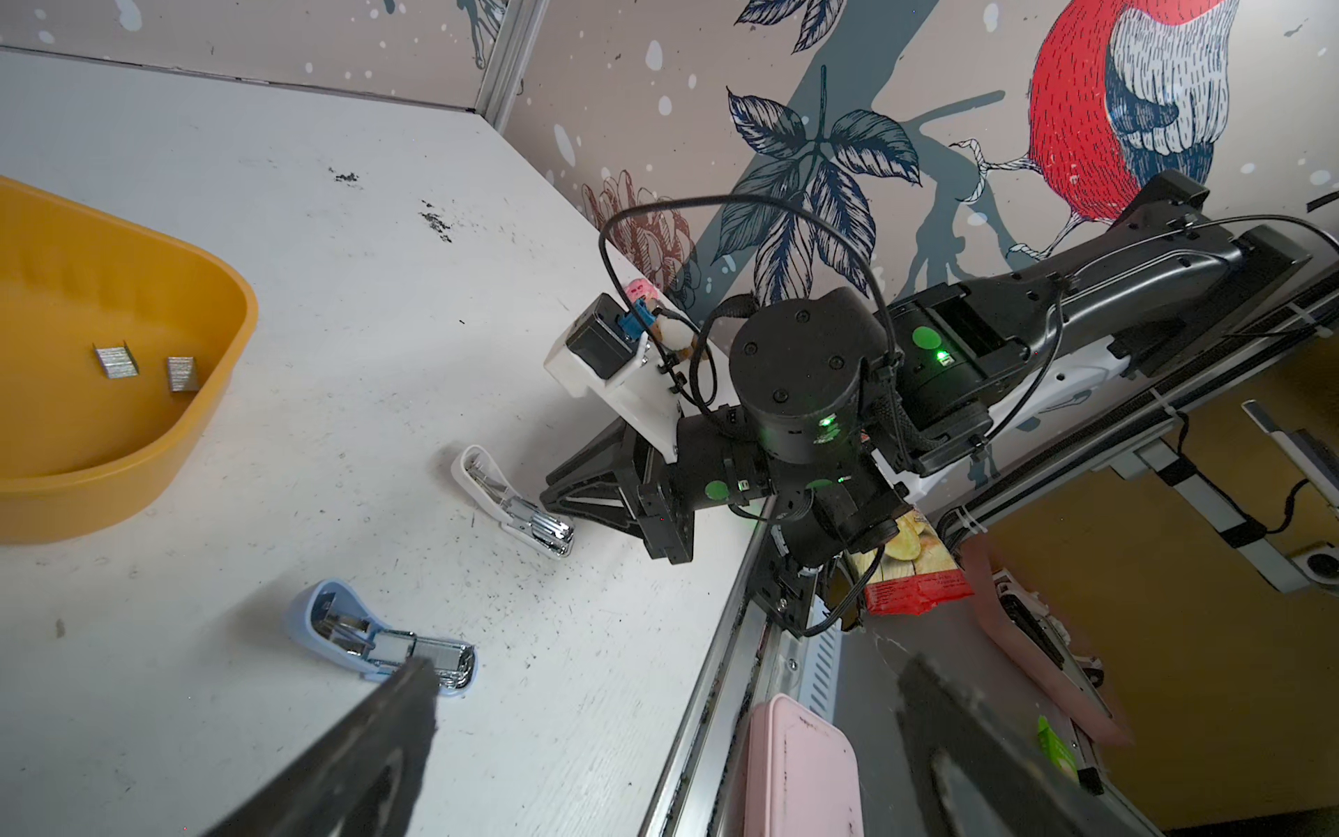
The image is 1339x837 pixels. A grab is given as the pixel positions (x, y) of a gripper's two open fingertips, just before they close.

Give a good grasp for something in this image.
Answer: [[248, 692], [395, 578]]

